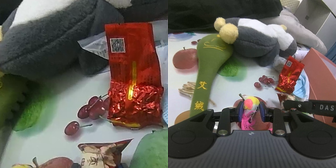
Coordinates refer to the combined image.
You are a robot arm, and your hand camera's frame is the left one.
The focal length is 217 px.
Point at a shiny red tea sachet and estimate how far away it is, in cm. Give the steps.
Position in the image: (132, 82)
Edge pixels: (133, 22), (136, 128)
Apparent size = √((136 - 133)² + (128 - 22)²) = 106 px
Actual size ≈ 10.0 cm
Distance = focal length · actual size / apparent size = 217 · 10.0 / 106 = 20.5 cm
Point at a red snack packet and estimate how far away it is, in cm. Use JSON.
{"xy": [99, 166], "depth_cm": 13.7}
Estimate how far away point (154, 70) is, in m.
0.184
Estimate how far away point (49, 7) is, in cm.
23.7
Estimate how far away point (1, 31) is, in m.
0.322
